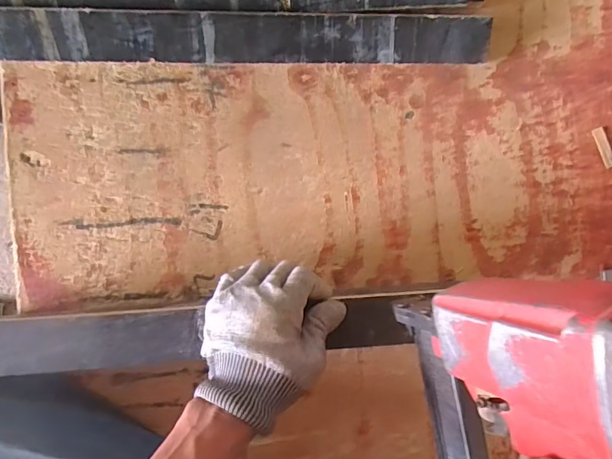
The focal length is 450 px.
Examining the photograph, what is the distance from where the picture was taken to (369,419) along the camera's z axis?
460 millimetres

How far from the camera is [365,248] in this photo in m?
0.463

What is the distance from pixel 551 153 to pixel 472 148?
0.089 m

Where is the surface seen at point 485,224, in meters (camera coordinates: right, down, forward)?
(0.193, -0.005, 0.467)

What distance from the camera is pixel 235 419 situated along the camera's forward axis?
1.096 ft

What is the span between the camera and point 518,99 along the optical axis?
46.7 cm

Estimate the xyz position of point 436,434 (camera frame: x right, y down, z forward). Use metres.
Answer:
(0.123, 0.193, 0.414)

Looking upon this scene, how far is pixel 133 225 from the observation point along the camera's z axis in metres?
0.455

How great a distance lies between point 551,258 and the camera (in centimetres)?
47.1

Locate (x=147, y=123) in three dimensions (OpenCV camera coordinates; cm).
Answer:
(-15.7, -10.6, 45.8)

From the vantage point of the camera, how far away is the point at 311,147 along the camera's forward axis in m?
0.462

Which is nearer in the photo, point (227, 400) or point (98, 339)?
point (227, 400)

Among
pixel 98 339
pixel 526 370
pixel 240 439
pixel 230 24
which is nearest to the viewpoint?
pixel 526 370

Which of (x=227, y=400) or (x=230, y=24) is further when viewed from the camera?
(x=230, y=24)

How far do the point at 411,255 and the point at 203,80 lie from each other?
27.8cm

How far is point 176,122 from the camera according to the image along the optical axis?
1.502 ft

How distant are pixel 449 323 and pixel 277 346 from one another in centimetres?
12.8

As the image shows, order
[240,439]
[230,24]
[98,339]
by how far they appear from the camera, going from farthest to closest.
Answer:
[230,24], [98,339], [240,439]

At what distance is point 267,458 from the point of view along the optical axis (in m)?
0.453

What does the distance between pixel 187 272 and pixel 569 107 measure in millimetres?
445

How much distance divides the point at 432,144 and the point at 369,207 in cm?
9.6

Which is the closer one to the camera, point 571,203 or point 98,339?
point 98,339

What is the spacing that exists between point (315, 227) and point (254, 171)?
8.5 centimetres
